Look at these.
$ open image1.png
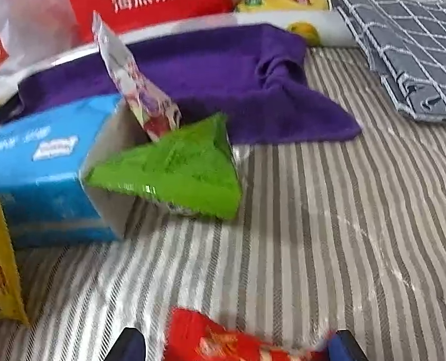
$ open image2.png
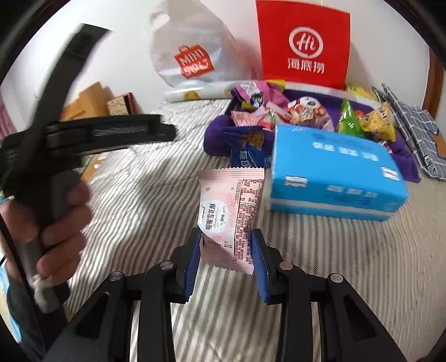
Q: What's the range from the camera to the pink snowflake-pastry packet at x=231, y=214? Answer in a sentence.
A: Seen from the camera, the pink snowflake-pastry packet at x=231, y=214 lies at a depth of 110 millimetres.
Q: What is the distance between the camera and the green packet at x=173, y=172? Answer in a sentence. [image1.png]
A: The z-distance from the camera to the green packet at x=173, y=172 is 138 millimetres.
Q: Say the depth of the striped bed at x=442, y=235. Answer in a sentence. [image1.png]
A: The photo places the striped bed at x=442, y=235 at a depth of 148 millimetres.
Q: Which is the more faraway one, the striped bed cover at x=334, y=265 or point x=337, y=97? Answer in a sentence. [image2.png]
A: Of the striped bed cover at x=334, y=265 and point x=337, y=97, the camera is farther from point x=337, y=97.
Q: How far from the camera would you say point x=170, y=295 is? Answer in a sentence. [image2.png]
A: Looking through the camera, point x=170, y=295 is about 61 millimetres away.
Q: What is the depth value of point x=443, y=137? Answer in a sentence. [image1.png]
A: From the look of it, point x=443, y=137 is 213 millimetres from the camera.
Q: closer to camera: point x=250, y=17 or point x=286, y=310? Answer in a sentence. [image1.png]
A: Weighing point x=250, y=17 against point x=286, y=310 for camera distance, the nearer is point x=286, y=310.
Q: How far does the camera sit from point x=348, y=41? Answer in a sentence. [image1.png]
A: The distance from the camera to point x=348, y=41 is 359 millimetres.
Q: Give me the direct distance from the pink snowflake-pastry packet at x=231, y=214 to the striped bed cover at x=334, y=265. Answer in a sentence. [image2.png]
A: The estimated distance from the striped bed cover at x=334, y=265 to the pink snowflake-pastry packet at x=231, y=214 is 114 millimetres.
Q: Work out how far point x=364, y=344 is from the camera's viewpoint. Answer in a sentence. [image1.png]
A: Point x=364, y=344 appears at a camera distance of 112 millimetres.
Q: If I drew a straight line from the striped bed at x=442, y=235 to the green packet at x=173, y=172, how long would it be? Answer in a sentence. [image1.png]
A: A straight line from the striped bed at x=442, y=235 to the green packet at x=173, y=172 would be 144 millimetres long.
